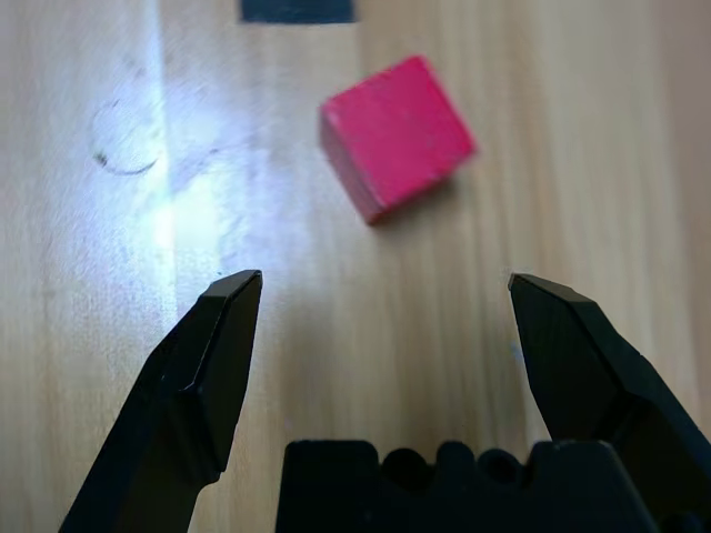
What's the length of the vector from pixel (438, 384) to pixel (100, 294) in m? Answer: 0.14
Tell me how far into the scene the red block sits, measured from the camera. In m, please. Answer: 0.15
